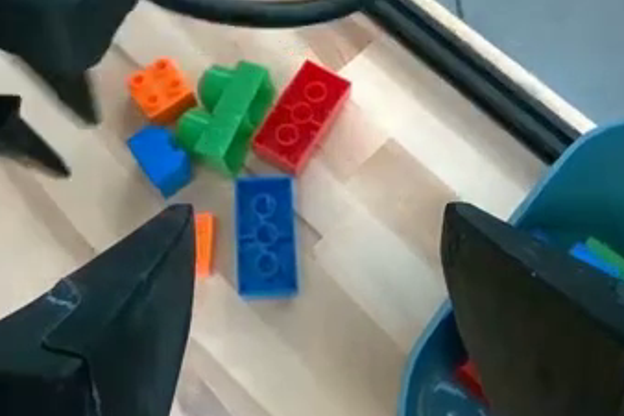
Q: To drag a selection box from the center of the long blue brick @ (x=264, y=235) to the center of the red brick @ (x=307, y=108) in top-origin pixel coordinates, would the y displacement be positive or negative? Return JSON.
A: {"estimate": "negative"}
Q: If this photo were flipped upside down, would the long blue brick @ (x=264, y=235) appear above the red brick @ (x=307, y=108)? Return JSON.
A: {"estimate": "yes"}
